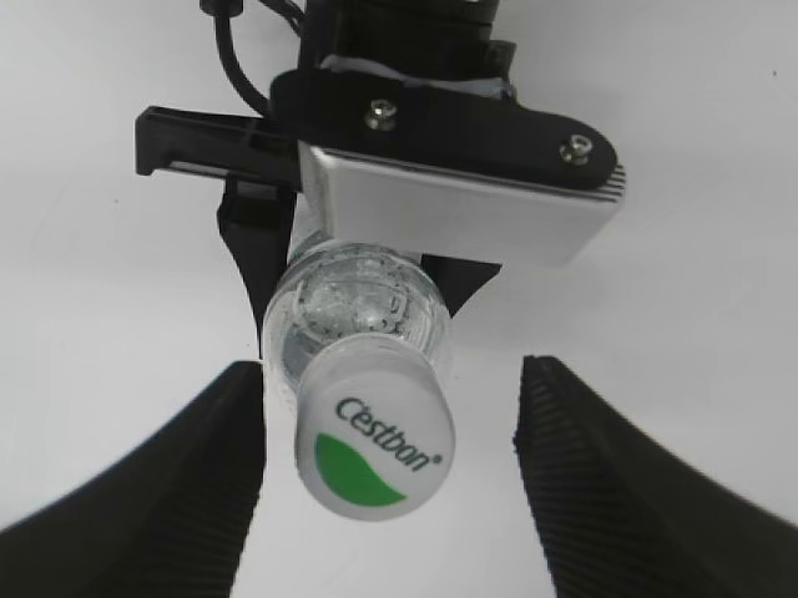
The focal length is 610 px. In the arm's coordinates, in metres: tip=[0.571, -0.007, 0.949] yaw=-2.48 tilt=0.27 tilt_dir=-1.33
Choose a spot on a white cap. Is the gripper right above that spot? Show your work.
White cap: pixel (373, 442)
Going straight down, the gripper lands at: (396, 403)
Error right in the picture ≈ -0.005 m
Error up in the picture ≈ -0.004 m
Picture right, in the arm's axes = (cos(yaw), sin(yaw)) = (cos(-2.48), sin(-2.48)) = (-0.789, -0.614)
Picture up, in the arm's axes = (-sin(yaw), cos(yaw)) = (0.614, -0.789)
Move = error right × picture right + error up × picture up = -0.005 × (-0.789, -0.614) + (-0.004) × (0.614, -0.789) = (0.001, 0.006) m
Target = tip + move = (0.571, -0.007) + (0.001, 0.006) = (0.572, -0.001) m
Length of the move = √(0.001² + 0.006²) = 0.006 m
Lined up (within 0.02 m)? 0.006 < 0.02, so yes
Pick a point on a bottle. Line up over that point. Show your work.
Bottle: pixel (354, 307)
Going straight down, the gripper lands at: (396, 403)
Error right in the picture ≈ -0.004 m
Error up in the picture ≈ 0.007 m
Picture right, in the arm's axes = (cos(yaw), sin(yaw)) = (cos(-2.48), sin(-2.48)) = (-0.789, -0.614)
Picture up, in the arm's axes = (-sin(yaw), cos(yaw)) = (0.614, -0.789)
Move = error right × picture right + error up × picture up = -0.004 × (-0.789, -0.614) + 0.007 × (0.614, -0.789) = (0.007, -0.003) m
Target = tip + move = (0.571, -0.007) + (0.007, -0.003) = (0.578, -0.010) m
Length of the move = √(0.007² + (-0.003)²) = 0.008 m
Already lined up (within 0.02 m)? 0.008 < 0.02, so yes
